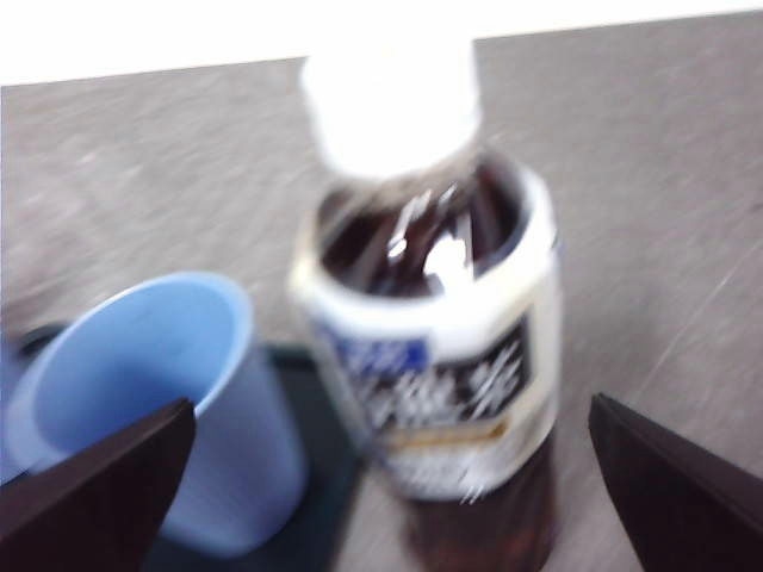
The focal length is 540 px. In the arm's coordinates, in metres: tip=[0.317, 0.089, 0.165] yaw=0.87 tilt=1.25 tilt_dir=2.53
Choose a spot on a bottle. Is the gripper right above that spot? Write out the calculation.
Bottle: at (425, 288)
Where the gripper would land: (395, 413)
Error right in the image ≈ 0.014 m
Error up in the image ≈ 0.002 m
Image right, in the arm's axes = (cos(yaw), sin(yaw)) = (cos(0.87), sin(0.87)) = (0.645, 0.764)
Image up, in the arm's axes = (-sin(yaw), cos(yaw)) = (-0.764, 0.645)
Move = error right × image right + error up × image up = 0.014 × (0.645, 0.764) + 0.002 × (-0.764, 0.645) = (0.008, 0.012) m
Goal = tip + move = (0.317, 0.089) + (0.008, 0.012) = (0.325, 0.101) m
Distance to move = √(0.008² + 0.012²) = 0.014 m
Lined up (within 0.02 m)? 0.014 < 0.02, so yes
